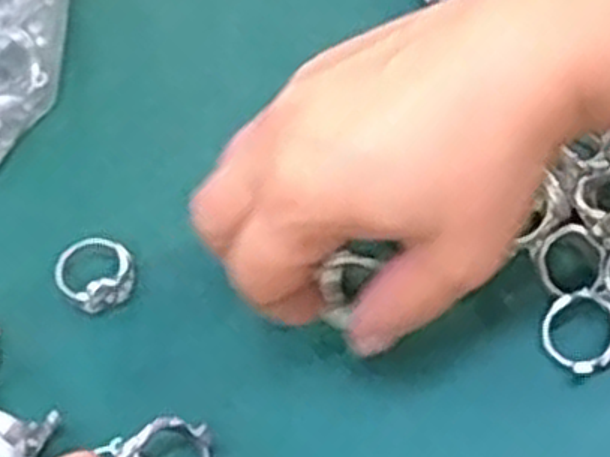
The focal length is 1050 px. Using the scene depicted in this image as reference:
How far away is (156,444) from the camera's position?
0.330 metres

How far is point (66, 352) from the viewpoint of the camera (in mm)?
357

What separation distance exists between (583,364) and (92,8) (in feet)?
0.799

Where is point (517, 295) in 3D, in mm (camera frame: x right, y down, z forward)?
(72, 23, 347)

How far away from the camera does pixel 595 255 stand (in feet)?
1.147

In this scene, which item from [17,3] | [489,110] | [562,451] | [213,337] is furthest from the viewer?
[17,3]

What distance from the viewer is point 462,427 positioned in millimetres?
327

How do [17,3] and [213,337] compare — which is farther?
[17,3]

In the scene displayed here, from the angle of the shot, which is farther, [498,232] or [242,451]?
[242,451]

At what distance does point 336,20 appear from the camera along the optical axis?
417 mm

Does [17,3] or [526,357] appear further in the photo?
[17,3]

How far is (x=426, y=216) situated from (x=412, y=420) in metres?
0.085

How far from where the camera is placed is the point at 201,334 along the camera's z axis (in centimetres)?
35.7

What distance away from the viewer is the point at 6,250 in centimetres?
38.0

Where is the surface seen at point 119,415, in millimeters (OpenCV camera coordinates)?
(-59, 60, 342)

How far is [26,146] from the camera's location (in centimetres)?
40.3

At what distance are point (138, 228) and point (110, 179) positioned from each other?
25mm

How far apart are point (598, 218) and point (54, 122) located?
0.206m

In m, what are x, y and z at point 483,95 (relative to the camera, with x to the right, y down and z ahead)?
(0.045, -0.034, 0.261)

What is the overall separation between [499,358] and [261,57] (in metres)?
0.155

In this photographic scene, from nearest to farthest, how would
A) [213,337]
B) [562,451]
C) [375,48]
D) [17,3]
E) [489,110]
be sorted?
[489,110]
[375,48]
[562,451]
[213,337]
[17,3]

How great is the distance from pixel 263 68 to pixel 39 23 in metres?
0.084

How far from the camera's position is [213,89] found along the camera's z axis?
0.409m
